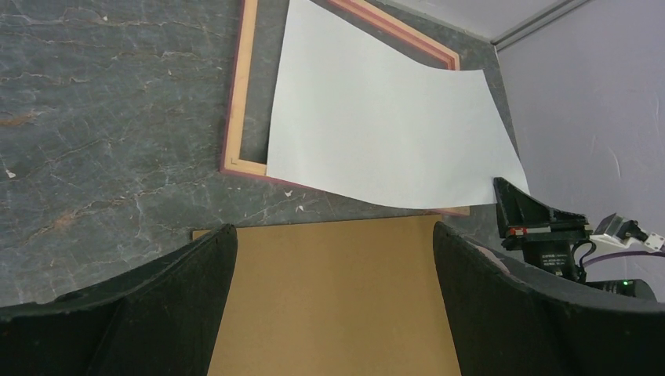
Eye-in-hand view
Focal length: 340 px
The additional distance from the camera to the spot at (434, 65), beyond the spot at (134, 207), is 325mm.
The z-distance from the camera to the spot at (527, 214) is 462mm.
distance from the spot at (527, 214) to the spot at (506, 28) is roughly 559mm
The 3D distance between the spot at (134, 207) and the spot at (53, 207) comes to 64mm.
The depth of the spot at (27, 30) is 322mm.
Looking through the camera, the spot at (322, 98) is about 492mm away.
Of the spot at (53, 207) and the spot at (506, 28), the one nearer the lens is the spot at (53, 207).
